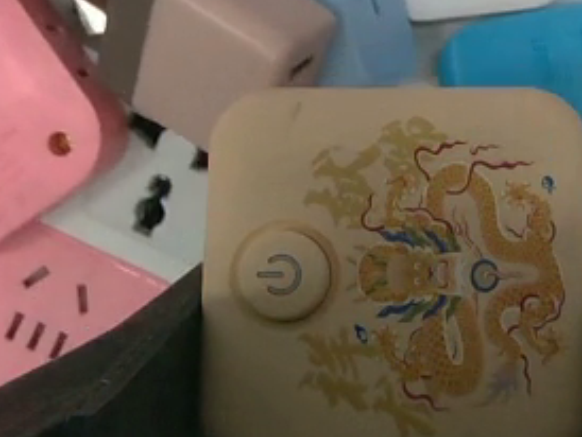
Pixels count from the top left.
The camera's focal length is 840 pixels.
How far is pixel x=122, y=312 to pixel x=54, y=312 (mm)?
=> 18
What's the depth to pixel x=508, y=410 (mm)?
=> 111
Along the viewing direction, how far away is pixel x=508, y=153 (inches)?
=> 4.5
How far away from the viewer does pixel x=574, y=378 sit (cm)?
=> 11.0
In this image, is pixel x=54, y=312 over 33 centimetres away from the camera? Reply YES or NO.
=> NO
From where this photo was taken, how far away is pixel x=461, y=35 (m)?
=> 0.219
